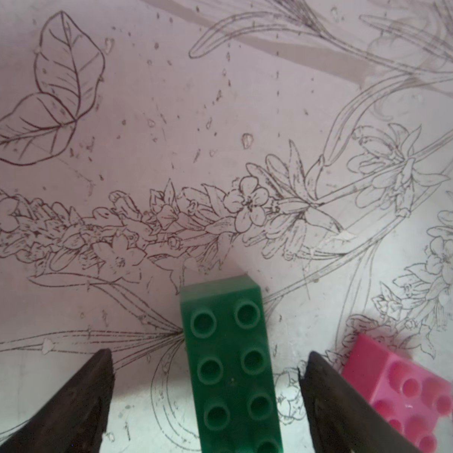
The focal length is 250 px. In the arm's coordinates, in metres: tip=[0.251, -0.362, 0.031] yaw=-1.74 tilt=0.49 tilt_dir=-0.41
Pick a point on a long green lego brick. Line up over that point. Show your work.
Long green lego brick: at (230, 365)
Going straight down, the gripper lands at: (210, 365)
Offset right in the picture ≈ 0.007 m
Offset up in the picture ≈ 0.000 m
Picture right, in the arm's axes = (cos(yaw), sin(yaw)) = (cos(-1.74), sin(-1.74)) = (-0.168, -0.986)
Picture up, in the arm's axes = (-sin(yaw), cos(yaw)) = (0.986, -0.168)
Move = offset right · picture right + offset up · picture up = 0.007 · (-0.168, -0.986) + 0.000 · (0.986, -0.168) = (-0.001, -0.007) m
Target = tip + move = (0.251, -0.362) + (-0.001, -0.007) = (0.250, -0.369) m
Distance to move = √((-0.001)² + (-0.007)²) = 0.007 m
Already lined up (within 0.02 m)? 0.007 < 0.02, so yes
